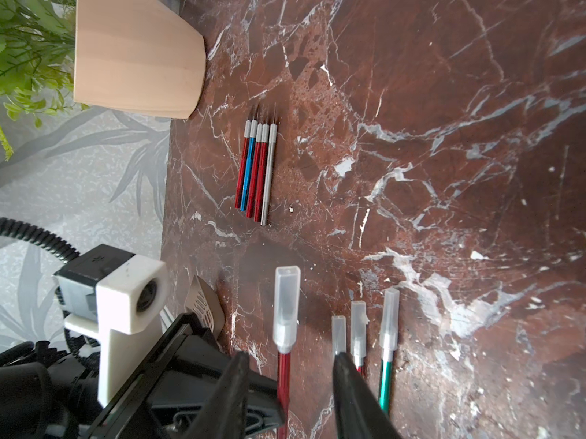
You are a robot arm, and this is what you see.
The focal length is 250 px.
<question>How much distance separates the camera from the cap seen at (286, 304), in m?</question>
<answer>About 0.119 m.</answer>
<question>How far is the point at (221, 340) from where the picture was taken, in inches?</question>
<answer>About 15.4 in.</answer>
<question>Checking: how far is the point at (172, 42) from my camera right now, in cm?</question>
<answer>About 40.4 cm.</answer>
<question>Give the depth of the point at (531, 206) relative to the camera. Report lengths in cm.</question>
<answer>About 13.7 cm.</answer>
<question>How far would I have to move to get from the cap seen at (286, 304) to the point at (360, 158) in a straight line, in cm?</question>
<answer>About 14.3 cm.</answer>
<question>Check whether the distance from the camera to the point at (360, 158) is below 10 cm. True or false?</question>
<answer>False.</answer>
